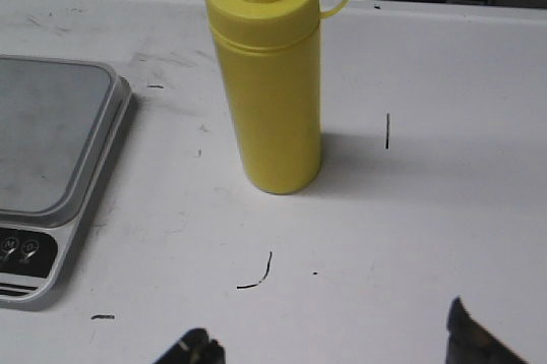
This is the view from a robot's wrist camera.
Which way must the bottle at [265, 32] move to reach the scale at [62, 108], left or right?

Left.

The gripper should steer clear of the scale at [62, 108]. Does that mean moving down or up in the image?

Down.

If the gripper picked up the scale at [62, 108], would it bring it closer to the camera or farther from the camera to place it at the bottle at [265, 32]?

Closer.

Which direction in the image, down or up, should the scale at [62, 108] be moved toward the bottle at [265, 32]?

Up.

